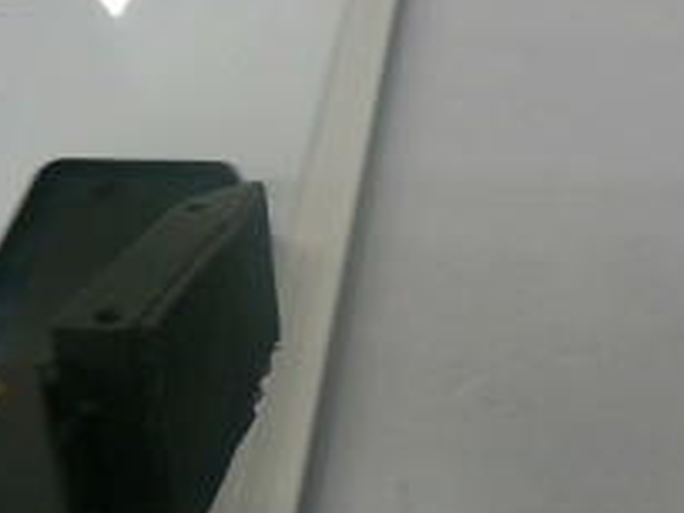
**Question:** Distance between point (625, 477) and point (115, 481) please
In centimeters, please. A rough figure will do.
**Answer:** 12

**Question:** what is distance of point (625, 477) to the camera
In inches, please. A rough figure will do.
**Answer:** 6

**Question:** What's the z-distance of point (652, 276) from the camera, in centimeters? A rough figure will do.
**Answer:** 18

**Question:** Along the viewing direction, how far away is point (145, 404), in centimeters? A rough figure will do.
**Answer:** 7

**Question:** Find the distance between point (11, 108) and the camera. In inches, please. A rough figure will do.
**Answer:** 10

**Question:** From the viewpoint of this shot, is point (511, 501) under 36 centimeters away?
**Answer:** yes

